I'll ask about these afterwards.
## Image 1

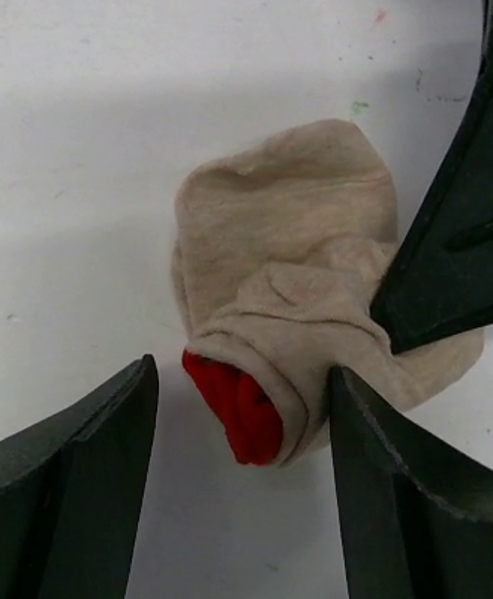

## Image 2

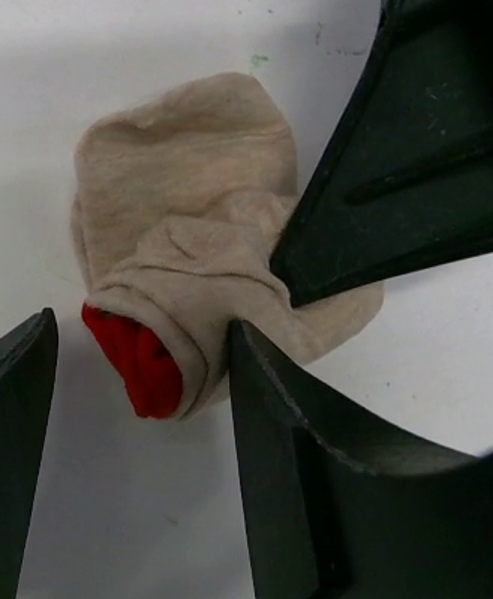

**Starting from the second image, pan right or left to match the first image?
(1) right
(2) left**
2

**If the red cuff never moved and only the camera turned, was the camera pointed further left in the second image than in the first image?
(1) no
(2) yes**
1

